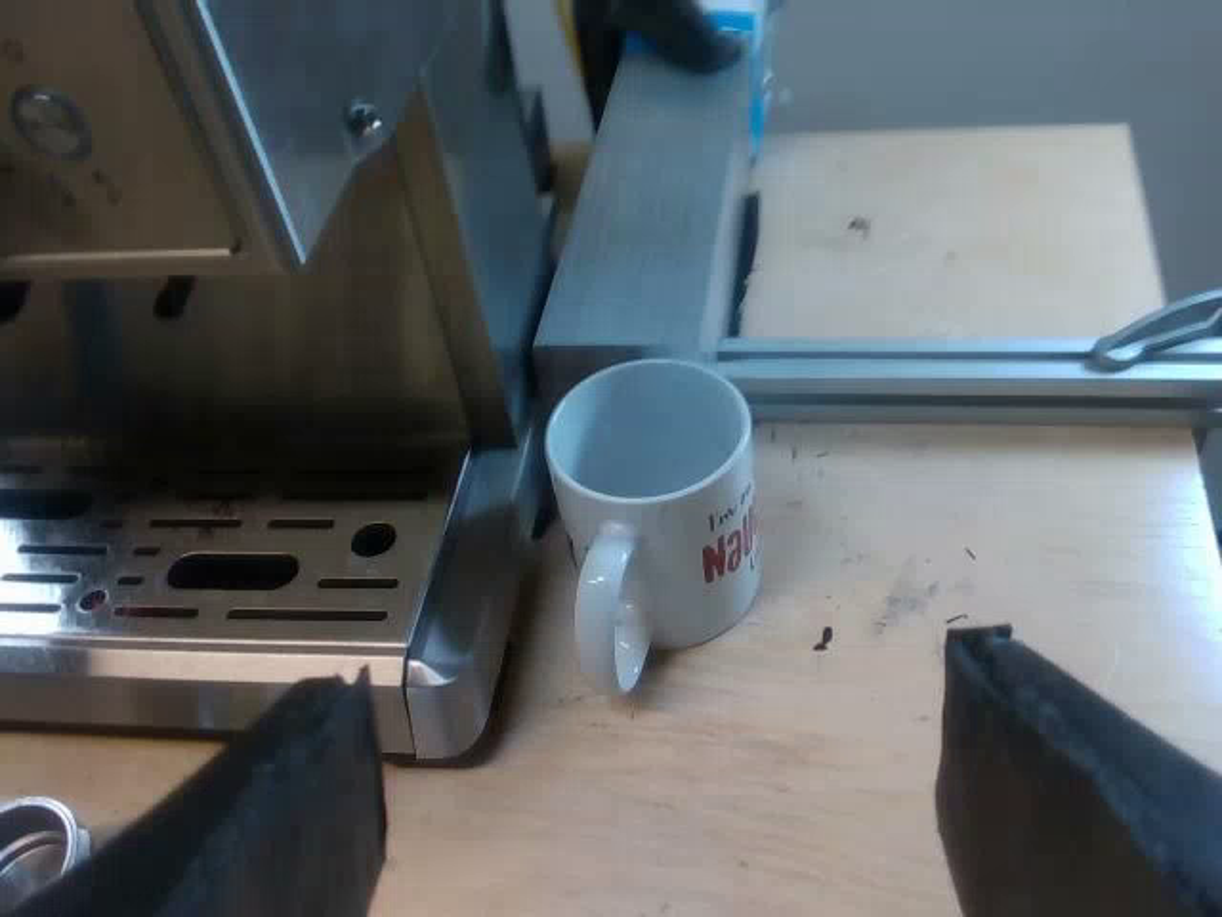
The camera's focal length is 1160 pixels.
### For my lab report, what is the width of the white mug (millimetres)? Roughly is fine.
74 millimeters

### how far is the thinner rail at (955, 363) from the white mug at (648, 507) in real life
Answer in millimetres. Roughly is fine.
200 millimeters

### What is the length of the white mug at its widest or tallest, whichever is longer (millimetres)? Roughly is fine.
121 millimeters

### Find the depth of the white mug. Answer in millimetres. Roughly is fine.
433 millimeters

